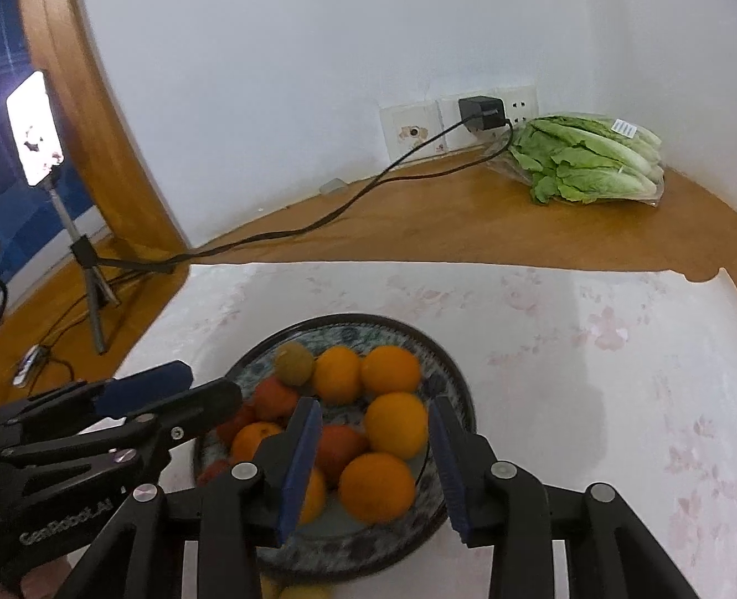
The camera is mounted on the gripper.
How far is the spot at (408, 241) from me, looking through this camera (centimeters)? Approximately 33.6 centimeters
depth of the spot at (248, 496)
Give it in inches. Approximately 2.6 inches
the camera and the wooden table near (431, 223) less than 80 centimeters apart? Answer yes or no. Yes
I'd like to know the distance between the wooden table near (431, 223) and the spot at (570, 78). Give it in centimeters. Approximately 42.0 centimeters
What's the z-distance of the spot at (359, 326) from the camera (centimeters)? Approximately 23.8 centimeters
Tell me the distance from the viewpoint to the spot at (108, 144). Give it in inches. Approximately 12.8 inches
